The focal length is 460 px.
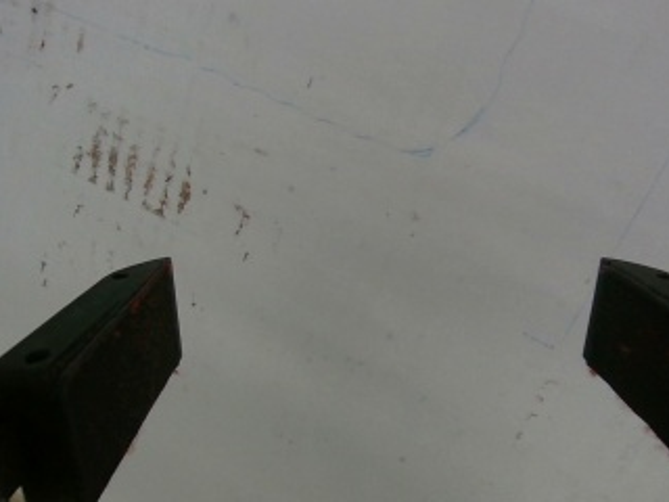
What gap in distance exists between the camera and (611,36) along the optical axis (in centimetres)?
14.4

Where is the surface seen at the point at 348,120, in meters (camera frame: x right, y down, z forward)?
(0.005, -0.050, 0.173)

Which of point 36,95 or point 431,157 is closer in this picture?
point 431,157

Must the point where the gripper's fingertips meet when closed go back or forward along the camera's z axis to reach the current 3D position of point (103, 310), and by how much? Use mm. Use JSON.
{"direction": "back", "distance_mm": 38}

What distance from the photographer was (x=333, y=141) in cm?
17.6

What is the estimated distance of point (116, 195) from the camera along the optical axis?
8.20 inches

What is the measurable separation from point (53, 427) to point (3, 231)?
21.9 cm

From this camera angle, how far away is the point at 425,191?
170mm

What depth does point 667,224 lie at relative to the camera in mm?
150

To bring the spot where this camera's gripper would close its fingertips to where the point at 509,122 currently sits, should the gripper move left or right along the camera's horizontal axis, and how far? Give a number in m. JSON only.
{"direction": "right", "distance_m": 0.051}

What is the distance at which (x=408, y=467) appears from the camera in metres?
0.194

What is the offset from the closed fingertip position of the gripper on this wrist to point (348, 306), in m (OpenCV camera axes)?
(-0.004, 0.016, 0.075)

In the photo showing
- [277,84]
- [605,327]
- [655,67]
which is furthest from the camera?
[277,84]

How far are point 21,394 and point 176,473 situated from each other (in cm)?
20.2

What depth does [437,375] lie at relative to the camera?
18.3cm

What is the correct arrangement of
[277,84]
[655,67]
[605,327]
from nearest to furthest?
[605,327] < [655,67] < [277,84]

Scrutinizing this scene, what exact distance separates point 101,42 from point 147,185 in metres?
0.063

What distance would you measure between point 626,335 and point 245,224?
0.145 metres

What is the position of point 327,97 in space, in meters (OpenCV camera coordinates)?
(-0.003, -0.059, 0.173)

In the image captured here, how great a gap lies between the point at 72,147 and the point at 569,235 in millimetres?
215

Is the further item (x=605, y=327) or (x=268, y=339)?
(x=268, y=339)

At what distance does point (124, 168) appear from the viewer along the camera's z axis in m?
0.204

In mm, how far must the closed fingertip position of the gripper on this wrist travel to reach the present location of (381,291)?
71

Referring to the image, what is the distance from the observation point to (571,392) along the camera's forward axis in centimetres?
16.9

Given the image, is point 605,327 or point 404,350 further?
point 404,350

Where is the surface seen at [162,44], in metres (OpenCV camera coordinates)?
(-0.071, -0.085, 0.188)

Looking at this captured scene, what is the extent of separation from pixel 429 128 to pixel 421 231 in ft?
0.124
